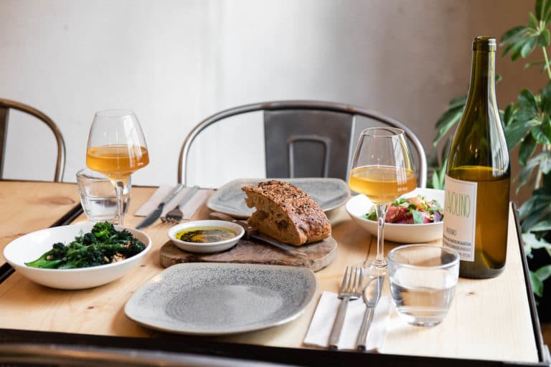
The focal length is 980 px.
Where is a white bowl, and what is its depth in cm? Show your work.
Location: (67, 276)
Edges: (3, 256), (140, 261)
Span in pixels = sqrt((140 - 3)^2 + (261 - 256)^2) = 137 px
True span ≈ 17.0 cm
Depth = focal length * true span / span in pixels = 980 * 17.0 / 137 = 121.6 cm
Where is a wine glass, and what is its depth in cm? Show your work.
Location: (382, 177)
Edges: (378, 274), (384, 127)
Span in pixels = sqrt((384 - 378)^2 + (274 - 127)^2) = 147 px
True span ≈ 19.0 cm
Depth = focal length * true span / span in pixels = 980 * 19.0 / 147 = 126.7 cm
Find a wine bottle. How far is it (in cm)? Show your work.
Location: (479, 174)
Edges: (475, 277), (483, 39)
Span in pixels = sqrt((483 - 475)^2 + (277 - 39)^2) = 238 px
True span ≈ 30.7 cm
Depth = focal length * true span / span in pixels = 980 * 30.7 / 238 = 126.4 cm
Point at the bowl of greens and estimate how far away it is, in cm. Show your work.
Location: (78, 254)
Edges: (6, 259), (150, 248)
Span in pixels = sqrt((150 - 6)^2 + (259 - 248)^2) = 144 px
True span ≈ 18.3 cm
Depth = focal length * true span / span in pixels = 980 * 18.3 / 144 = 124.5 cm
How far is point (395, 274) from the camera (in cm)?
113.1
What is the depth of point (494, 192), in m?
1.237
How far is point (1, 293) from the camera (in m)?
1.221
